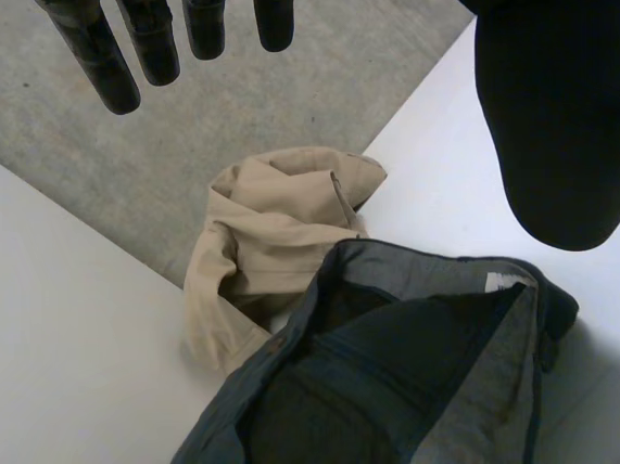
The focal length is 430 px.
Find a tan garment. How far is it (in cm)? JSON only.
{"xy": [266, 237], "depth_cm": 42.4}
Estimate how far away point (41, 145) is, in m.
0.65
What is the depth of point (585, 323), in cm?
20.5
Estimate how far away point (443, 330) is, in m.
0.21
